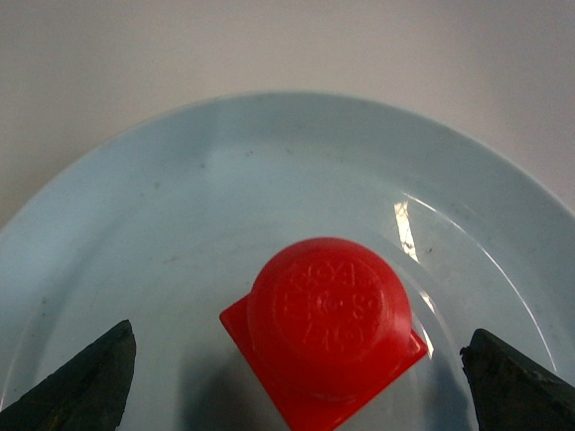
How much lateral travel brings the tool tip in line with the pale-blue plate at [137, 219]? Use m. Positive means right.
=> -0.051
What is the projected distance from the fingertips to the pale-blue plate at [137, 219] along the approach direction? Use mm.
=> 40
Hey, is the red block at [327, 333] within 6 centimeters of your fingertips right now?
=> yes
